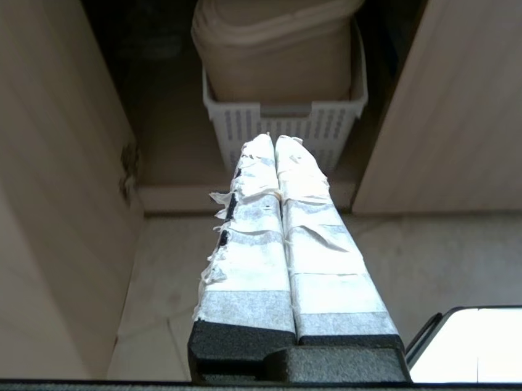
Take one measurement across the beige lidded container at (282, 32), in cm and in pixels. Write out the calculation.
Real size ≈ 22.7 cm
Edge pixels: (192, 32), (349, 32)
Size in the image = 349 - 192 = 157 px
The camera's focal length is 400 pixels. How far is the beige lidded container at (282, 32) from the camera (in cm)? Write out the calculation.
Distance from the camera = focal length · real size / size in the image = 400 · 22.7 / 157 = 57.8 cm
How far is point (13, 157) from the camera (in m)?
0.381
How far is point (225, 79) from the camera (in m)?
0.607
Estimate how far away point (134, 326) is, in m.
0.703
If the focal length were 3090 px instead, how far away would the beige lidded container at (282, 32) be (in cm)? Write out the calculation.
Distance from the camera = focal length · real size / size in the image = 3090 · 22.7 / 157 = 446.8 cm
